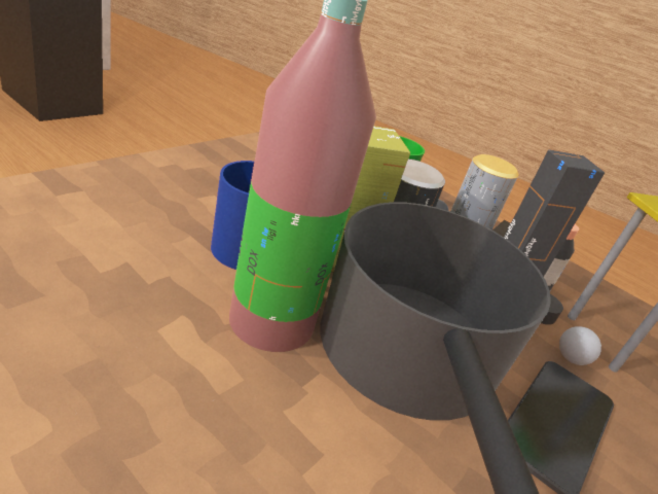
The distance of point x=356, y=192 from the pot seen at x=414, y=344 is about 0.201 m.
The camera depth at the can seen at x=485, y=189 is 0.694 m.
As the crow flies, the can seen at x=485, y=189 to the box seen at x=552, y=206 is 0.149 m.
Of the phone seen at x=560, y=427 and the pot seen at x=414, y=344, the camera is farther from the phone.
Given point x=321, y=289 and the box seen at x=552, y=206, the farther one from the lens is the box seen at x=552, y=206.
In this image, the depth of point x=10, y=334 is roughly 0.434 m.
